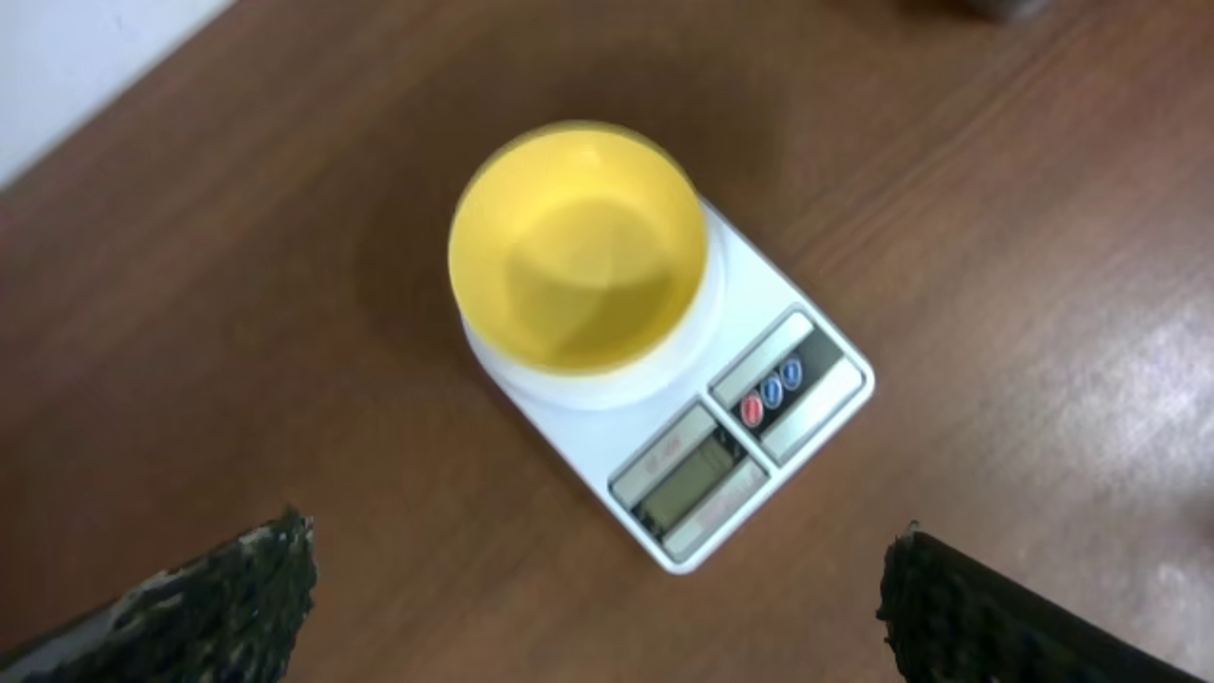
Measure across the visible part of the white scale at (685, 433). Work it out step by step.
Real span ~ 15.2 cm
Edge pixels: (569, 462), (780, 274)
Span in pixels = sqrt((780 - 569)**2 + (462 - 274)**2) = 283 px
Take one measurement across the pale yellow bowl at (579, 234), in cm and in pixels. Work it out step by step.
Real span ~ 11.9 cm
Edge pixels: (450, 247), (706, 247)
Span in pixels = 706 - 450 = 256 px
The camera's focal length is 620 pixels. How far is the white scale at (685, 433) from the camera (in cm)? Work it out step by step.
Distance = focal length * real span / span in pixels = 620 * 15.2 / 283 = 33.3 cm
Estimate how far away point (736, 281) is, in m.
0.335
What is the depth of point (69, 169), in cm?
41.1
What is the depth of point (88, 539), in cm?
36.2
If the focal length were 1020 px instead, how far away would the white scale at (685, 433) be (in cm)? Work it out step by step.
Distance = focal length * real span / span in pixels = 1020 * 15.2 / 283 = 54.8 cm
